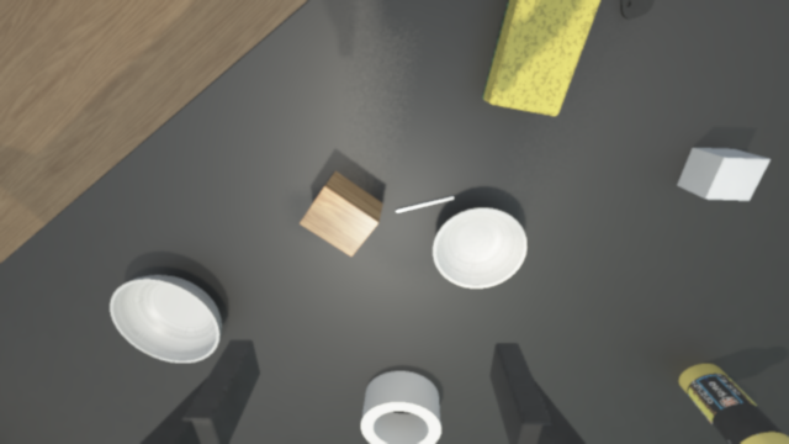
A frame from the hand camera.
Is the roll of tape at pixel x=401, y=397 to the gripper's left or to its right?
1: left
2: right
2
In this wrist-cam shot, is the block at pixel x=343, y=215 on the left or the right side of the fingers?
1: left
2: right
1
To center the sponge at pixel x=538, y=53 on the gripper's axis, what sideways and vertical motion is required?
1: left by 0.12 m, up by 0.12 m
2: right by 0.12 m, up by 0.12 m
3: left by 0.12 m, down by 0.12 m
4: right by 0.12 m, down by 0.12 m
2
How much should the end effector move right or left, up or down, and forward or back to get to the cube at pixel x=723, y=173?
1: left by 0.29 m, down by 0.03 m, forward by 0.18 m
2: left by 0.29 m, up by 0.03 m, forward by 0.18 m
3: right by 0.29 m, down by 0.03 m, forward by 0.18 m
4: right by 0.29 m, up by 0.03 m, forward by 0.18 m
4
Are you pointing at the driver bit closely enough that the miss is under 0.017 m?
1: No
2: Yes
1
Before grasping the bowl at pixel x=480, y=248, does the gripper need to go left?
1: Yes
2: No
2
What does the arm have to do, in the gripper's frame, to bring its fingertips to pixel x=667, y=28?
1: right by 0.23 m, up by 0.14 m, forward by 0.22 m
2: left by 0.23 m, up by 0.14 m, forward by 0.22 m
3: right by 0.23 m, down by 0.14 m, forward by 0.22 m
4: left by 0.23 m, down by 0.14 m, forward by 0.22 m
1
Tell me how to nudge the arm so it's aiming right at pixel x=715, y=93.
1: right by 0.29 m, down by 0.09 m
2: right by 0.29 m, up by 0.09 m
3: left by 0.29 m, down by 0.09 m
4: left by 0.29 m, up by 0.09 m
2
